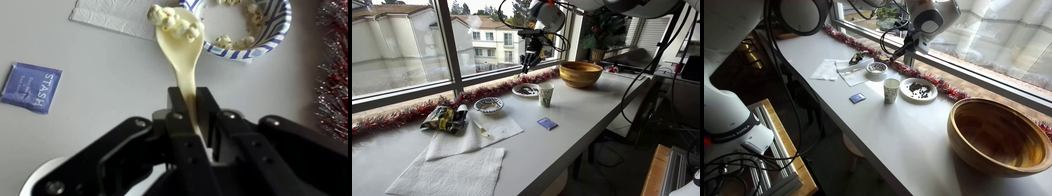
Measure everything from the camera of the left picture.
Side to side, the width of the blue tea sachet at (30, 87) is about 8 cm.
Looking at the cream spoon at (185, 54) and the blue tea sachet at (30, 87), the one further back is the blue tea sachet.
